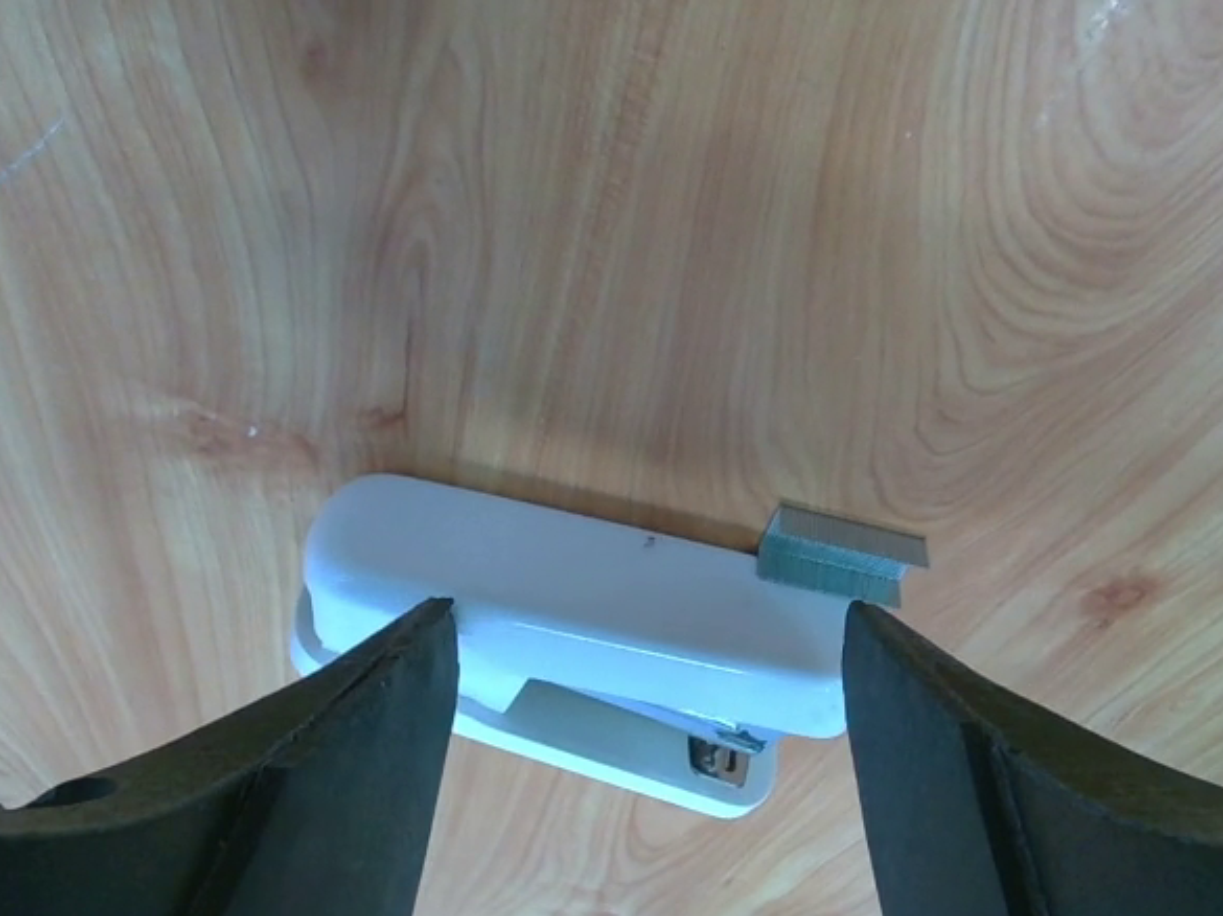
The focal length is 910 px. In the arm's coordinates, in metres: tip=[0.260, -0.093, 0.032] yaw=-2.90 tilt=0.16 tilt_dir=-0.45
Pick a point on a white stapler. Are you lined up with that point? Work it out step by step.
White stapler: pixel (651, 659)
Spot straight below the gripper: (653, 594)
Gap right in the image ≈ 0.001 m
Gap up in the image ≈ -0.005 m
Image right, in the arm's axes = (cos(yaw), sin(yaw)) = (cos(-2.90), sin(-2.90)) = (-0.971, -0.239)
Image up, in the arm's axes = (-sin(yaw), cos(yaw)) = (0.239, -0.971)
Move = gap right × image right + gap up × image up = 0.001 × (-0.971, -0.239) + (-0.005) × (0.239, -0.971) = (-0.002, 0.005) m
Target = tip + move = (0.260, -0.093) + (-0.002, 0.005) = (0.258, -0.088) m
Distance to move = √((-0.002)² + 0.005²) = 0.005 m
Lined up (within 0.02 m)? 0.005 < 0.02, so yes
